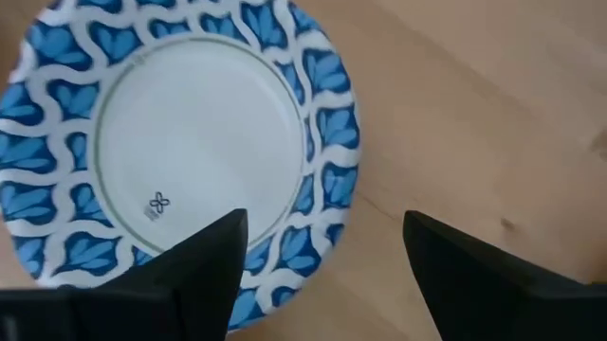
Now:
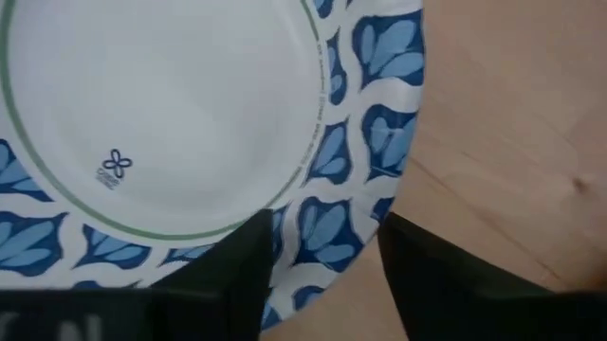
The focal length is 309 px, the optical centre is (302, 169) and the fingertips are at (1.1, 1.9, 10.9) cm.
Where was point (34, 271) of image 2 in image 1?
[100, 272]
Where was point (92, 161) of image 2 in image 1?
[143, 200]
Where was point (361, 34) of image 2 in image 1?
[319, 118]
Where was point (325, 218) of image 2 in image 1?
[295, 239]
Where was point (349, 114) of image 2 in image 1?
[314, 168]
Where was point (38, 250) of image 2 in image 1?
[102, 259]
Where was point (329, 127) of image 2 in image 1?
[305, 177]
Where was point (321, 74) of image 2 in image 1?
[302, 142]
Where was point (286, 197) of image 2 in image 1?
[276, 228]
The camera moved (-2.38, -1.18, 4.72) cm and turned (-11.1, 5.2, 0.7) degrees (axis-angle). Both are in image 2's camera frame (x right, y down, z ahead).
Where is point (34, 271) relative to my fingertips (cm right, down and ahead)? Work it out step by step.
In image 1: (100, 272)
Lens distortion: small
With the camera's turn undone = (100, 272) rotated by (11.1, -5.2, -0.7) degrees = (69, 216)
Shift in y = 216 - 271 = -55 px
Pixels from centre = 216 - 169 = 47 px
Depth = (focal length * move down - pixels from centre * move ahead) / shift = (309 * (-1.18) - 47 * 4.72) / (-55) = (-364.62 - 221.84) / (-55) = -586.46 / (-55) = 10.7 cm
Right of the camera = (x - centre x) * depth / focal length = (34 - 302) * 10.7 / 309 = -9.3 cm
Down from the camera = (y - centre y) * depth / focal length = (271 - 169) * 10.7 / 309 = 3.5 cm
Offset = (right, down, depth) - fingertips = (-9.3, 3.5, 10.7) - (1.1, 1.9, 10.9) = (-10.4, 1.6, -0.2) cm
If I closed now, would that point be between the fingertips? no
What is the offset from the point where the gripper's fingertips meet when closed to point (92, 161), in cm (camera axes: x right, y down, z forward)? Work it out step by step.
In image 1: (143, 200)
Lens distortion: small
With the camera's turn undone = (143, 200) rotated by (11.1, -5.2, -0.7) degrees = (106, 142)
Shift in y = 142 - 161 = -19 px
Pixels from centre = 142 - 169 = -27 px
Depth = (focal length * move down - pixels from centre * move ahead) / shift = (309 * (-1.18) - (-27) * 4.72) / (-19) = (-364.62 - (-127.44)) / (-19) = -237.18 / (-19) = 12.5 cm
Right of the camera = (x - centre x) * depth / focal length = (92 - 302) * 12.5 / 309 = -8.5 cm
Down from the camera = (y - centre y) * depth / focal length = (161 - 169) * 12.5 / 309 = -0.3 cm
Offset = (right, down, depth) - fingertips = (-8.5, -0.3, 12.5) - (1.1, 1.9, 10.9) = (-9.6, -2.2, 1.6) cm
If I closed now, would that point be between the fingertips? no
